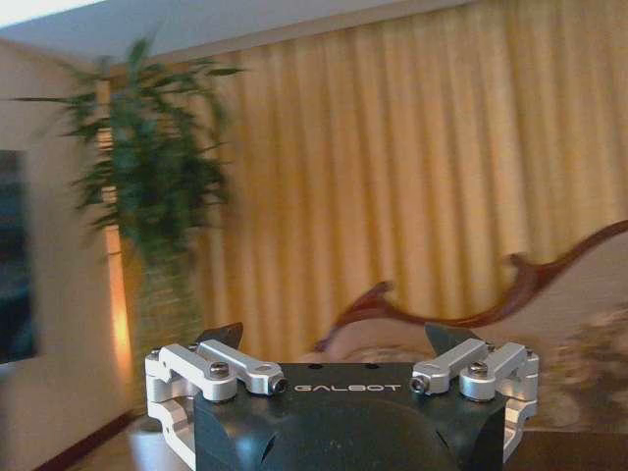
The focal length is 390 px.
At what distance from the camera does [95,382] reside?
7.708 ft

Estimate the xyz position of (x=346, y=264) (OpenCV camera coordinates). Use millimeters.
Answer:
(187, 140, 2293)

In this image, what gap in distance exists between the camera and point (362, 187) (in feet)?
7.411

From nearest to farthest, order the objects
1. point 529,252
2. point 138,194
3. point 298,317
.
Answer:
1. point 138,194
2. point 529,252
3. point 298,317

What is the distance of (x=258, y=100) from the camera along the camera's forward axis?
2.399m

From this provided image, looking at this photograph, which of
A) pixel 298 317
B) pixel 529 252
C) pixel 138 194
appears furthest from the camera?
pixel 298 317

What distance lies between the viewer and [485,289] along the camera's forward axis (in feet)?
6.866

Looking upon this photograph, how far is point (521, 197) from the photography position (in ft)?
6.669

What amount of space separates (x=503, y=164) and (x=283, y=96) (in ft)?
4.369

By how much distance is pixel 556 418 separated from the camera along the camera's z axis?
4.165 ft

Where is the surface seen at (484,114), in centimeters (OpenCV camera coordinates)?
(91.9, -68.9, 208.9)

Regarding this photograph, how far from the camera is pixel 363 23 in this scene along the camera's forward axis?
222.9 centimetres

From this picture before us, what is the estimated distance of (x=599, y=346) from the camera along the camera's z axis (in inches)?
50.37

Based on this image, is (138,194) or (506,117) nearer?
(138,194)

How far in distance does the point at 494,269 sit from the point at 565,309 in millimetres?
585

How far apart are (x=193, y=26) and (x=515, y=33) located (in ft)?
5.686

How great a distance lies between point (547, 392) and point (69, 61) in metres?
2.863

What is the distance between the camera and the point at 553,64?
2.058m

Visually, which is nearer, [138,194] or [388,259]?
[138,194]

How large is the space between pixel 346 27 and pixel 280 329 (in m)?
1.860

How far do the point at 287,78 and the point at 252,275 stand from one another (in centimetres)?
123.2

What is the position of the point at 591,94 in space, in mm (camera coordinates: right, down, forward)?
(1456, -772, 2019)

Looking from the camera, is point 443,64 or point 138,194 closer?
point 138,194
